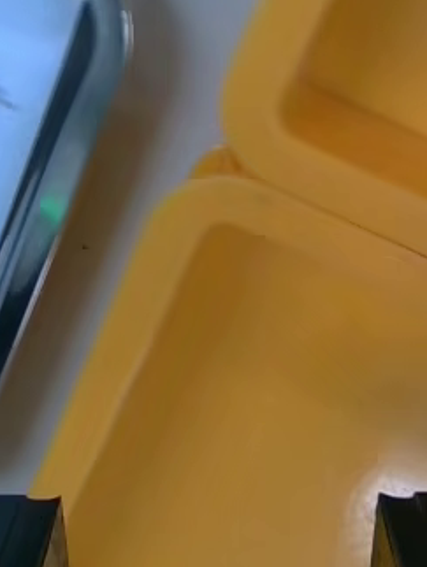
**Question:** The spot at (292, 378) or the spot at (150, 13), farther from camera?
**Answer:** The spot at (292, 378)

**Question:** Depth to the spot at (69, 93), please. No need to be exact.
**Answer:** Approx. 25 cm

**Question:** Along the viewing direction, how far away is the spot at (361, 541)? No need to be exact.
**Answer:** Approx. 33 cm

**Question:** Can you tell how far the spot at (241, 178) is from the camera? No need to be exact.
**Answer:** Approx. 19 cm

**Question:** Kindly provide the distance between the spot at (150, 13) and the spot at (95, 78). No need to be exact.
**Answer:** Approx. 4 cm

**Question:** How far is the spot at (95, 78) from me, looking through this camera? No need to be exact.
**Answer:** Approx. 22 cm

